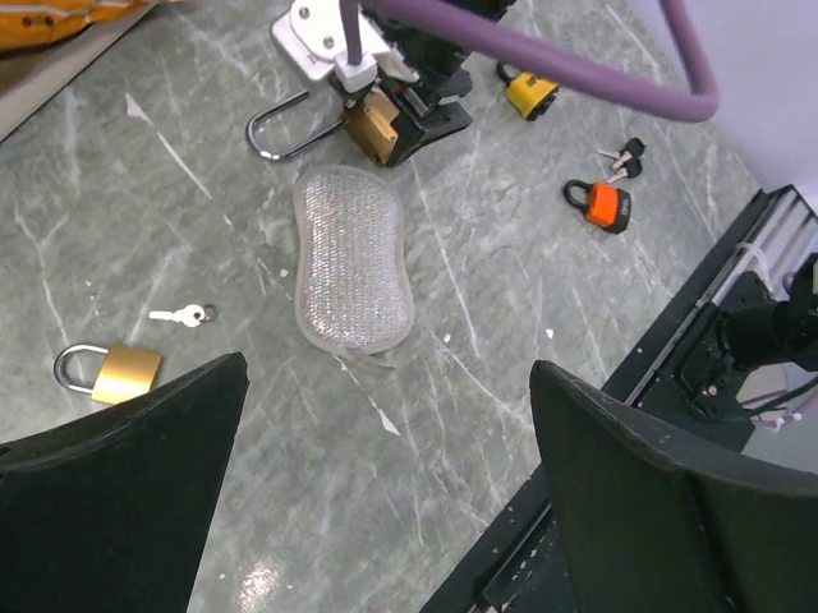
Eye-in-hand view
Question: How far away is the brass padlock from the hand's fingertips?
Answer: 0.235 m

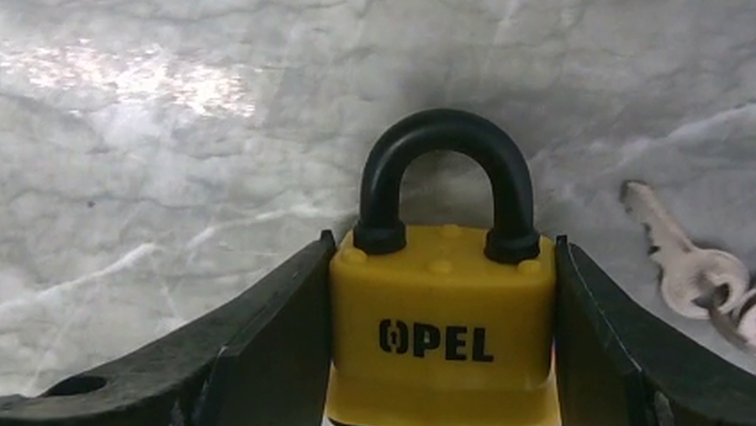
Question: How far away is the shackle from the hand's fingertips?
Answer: 0.033 m

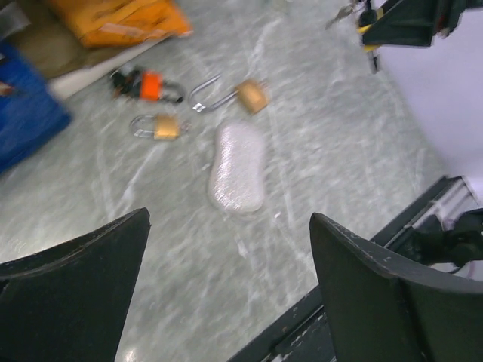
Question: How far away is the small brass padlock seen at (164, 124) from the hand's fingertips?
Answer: 0.322 m

